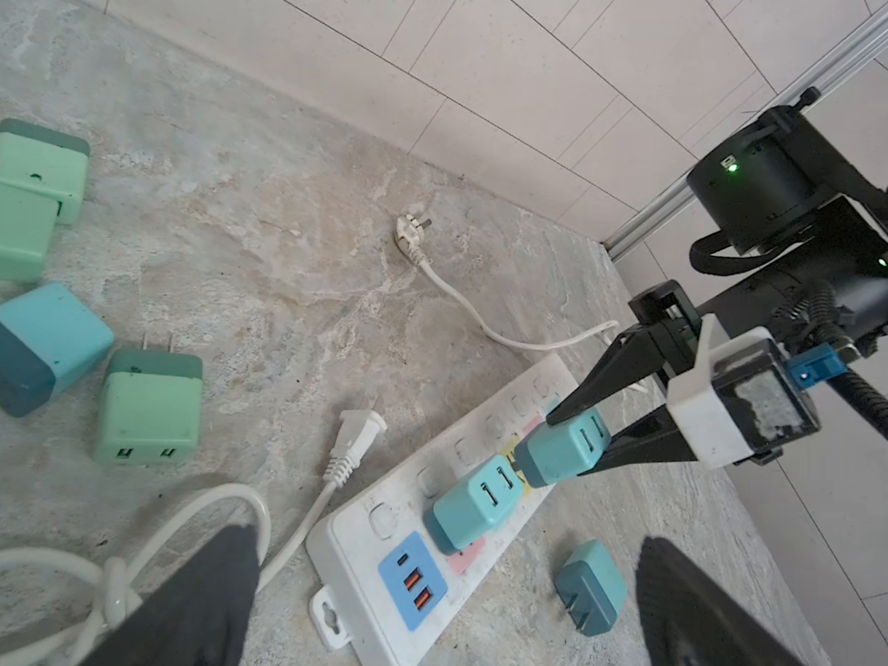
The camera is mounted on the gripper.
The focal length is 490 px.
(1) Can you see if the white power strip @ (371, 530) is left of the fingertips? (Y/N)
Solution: Y
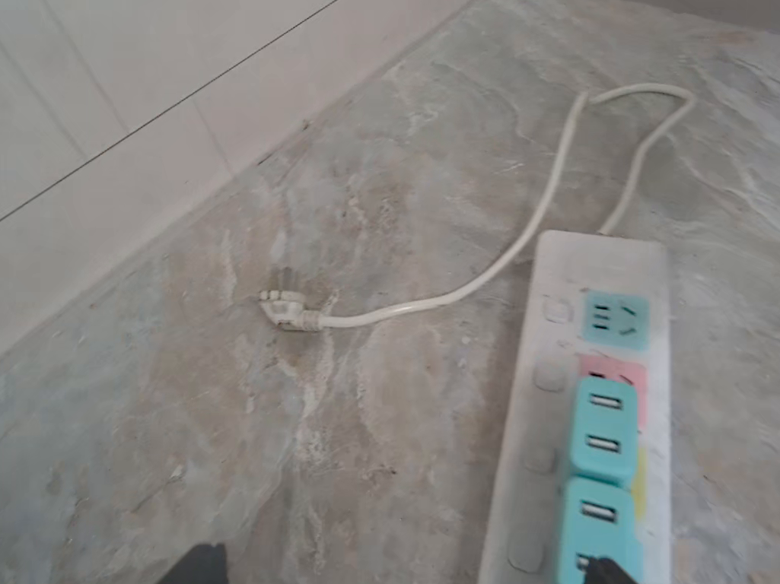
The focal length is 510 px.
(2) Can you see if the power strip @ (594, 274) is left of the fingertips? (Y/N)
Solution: N
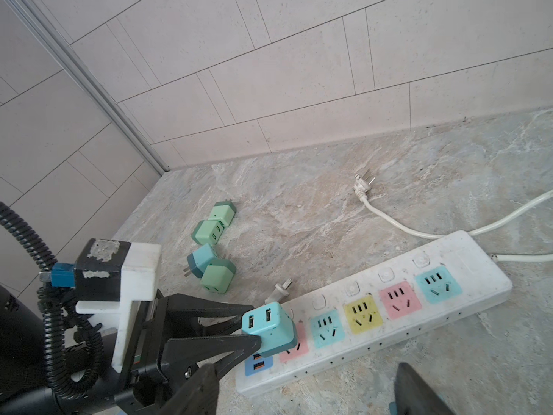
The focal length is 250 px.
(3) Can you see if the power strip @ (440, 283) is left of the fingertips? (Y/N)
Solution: N
